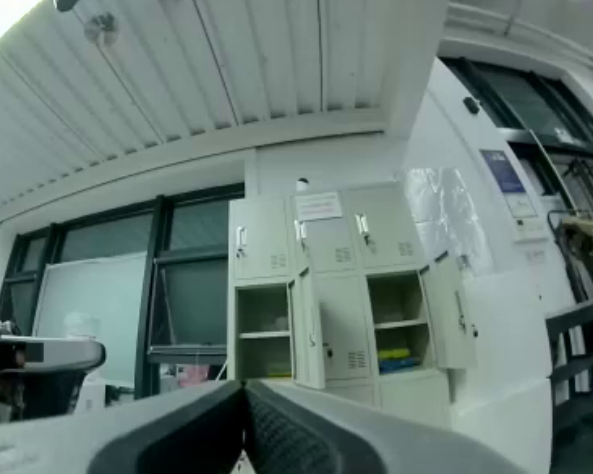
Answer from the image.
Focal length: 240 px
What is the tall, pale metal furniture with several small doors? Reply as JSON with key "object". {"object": "locker cabinet"}
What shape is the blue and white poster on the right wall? Rectangular.
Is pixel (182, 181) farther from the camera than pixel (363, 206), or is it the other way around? pixel (182, 181)
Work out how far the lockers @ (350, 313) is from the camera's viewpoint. 1.01 meters
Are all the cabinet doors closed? No, some are open.
